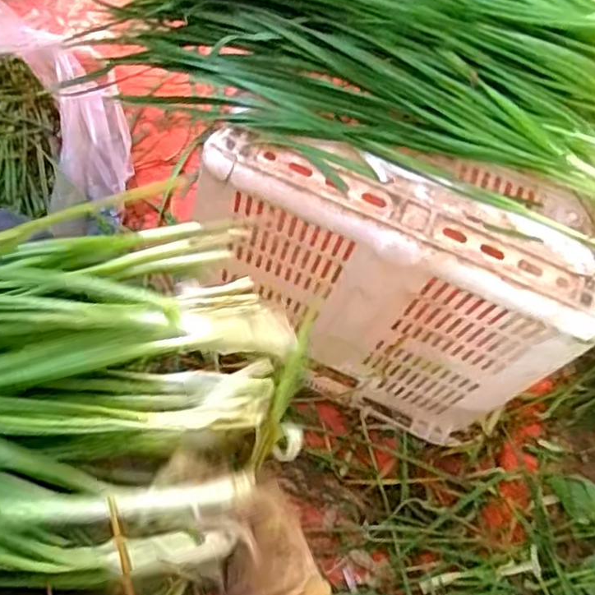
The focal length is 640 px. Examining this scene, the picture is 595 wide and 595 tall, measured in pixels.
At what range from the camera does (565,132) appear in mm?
535

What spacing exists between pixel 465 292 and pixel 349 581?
39.7 centimetres

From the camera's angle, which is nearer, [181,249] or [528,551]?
[181,249]

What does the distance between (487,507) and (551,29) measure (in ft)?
1.764

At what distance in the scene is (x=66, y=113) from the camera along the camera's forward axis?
792 mm

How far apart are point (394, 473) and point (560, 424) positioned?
23.6 centimetres

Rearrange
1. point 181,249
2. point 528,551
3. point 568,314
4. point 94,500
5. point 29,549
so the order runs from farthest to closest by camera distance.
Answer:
point 528,551
point 568,314
point 181,249
point 29,549
point 94,500

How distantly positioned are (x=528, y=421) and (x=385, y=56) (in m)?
0.511

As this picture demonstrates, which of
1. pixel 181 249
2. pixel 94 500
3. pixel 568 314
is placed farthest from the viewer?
pixel 568 314

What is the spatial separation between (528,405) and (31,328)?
70.2 cm

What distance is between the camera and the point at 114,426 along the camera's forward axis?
12.82 inches

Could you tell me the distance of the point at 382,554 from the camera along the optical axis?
0.768 metres

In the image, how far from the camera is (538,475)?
2.680 ft

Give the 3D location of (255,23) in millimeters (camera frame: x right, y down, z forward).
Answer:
(-39, -255, 580)

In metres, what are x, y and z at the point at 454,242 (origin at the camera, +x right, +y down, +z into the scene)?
(0.132, -0.047, 0.544)

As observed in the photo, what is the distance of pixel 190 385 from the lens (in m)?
0.378

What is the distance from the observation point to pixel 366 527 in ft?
2.542

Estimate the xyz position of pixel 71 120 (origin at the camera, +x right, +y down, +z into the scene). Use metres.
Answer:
(-0.291, -0.228, 0.799)

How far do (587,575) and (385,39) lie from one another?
647 mm

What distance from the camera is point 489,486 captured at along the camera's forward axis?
79.7 cm

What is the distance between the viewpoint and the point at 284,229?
1.916 feet

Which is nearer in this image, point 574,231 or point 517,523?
point 574,231

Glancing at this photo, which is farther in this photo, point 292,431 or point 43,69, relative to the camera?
point 43,69
